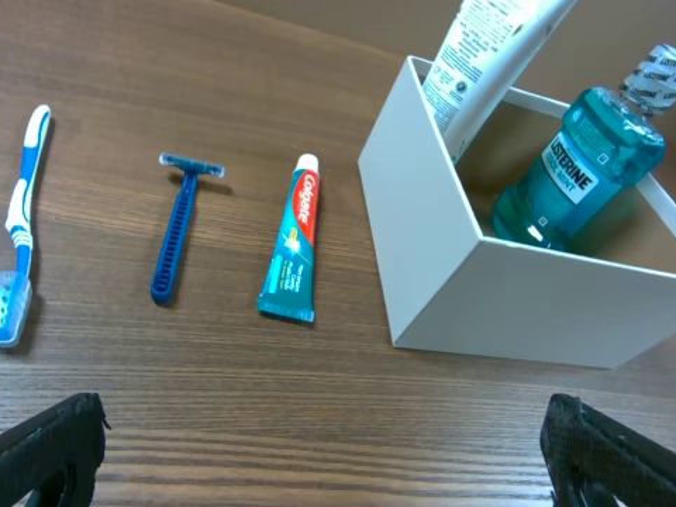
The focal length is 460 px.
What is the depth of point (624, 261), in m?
0.340
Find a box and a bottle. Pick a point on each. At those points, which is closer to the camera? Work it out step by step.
Box: at (489, 296), depth ≈ 24.9 cm
Bottle: at (604, 149), depth ≈ 30.7 cm
Comparison: 24.9 < 30.7
Answer: box
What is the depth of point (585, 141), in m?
0.317
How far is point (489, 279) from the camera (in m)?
0.237
